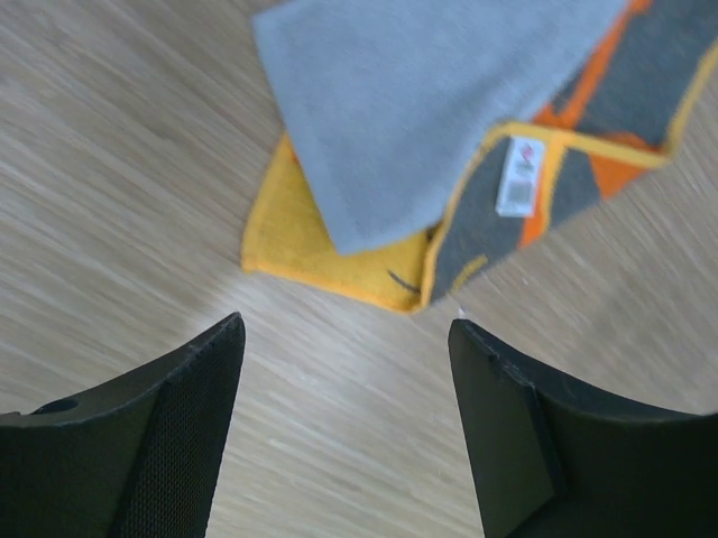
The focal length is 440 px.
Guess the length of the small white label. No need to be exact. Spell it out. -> forty-nine millimetres
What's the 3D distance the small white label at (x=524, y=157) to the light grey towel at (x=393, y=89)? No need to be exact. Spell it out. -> ninety-six millimetres
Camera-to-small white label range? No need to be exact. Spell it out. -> two hundred seventy-four millimetres
